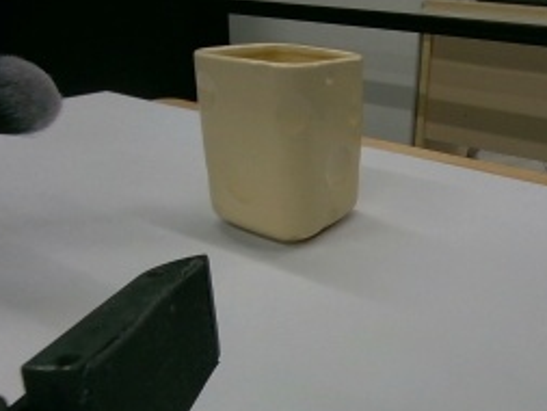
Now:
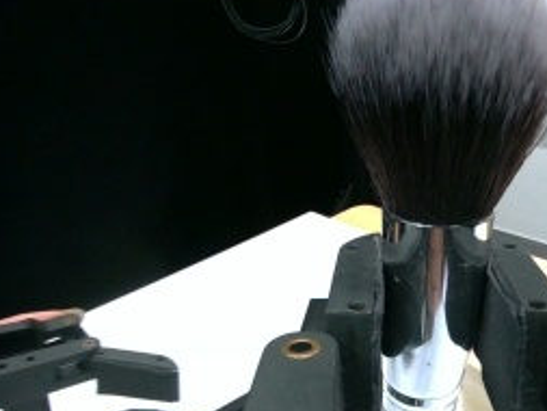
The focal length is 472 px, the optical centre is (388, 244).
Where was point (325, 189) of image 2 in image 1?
hidden
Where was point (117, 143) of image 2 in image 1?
out of view
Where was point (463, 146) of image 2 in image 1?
moved
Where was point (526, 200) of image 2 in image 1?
hidden
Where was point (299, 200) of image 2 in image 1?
hidden
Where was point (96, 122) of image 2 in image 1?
out of view
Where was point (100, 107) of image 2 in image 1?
out of view
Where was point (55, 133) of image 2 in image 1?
out of view
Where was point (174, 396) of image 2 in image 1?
out of view
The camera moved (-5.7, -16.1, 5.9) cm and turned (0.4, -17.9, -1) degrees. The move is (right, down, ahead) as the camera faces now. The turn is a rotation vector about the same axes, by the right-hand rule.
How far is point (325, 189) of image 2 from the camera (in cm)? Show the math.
Match in image 1: hidden, so can't triangulate
Estimated depth ~ 184.8 cm
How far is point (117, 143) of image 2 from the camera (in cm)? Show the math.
Match in image 1: out of view, so can't triangulate
Estimated depth ~ 126.2 cm
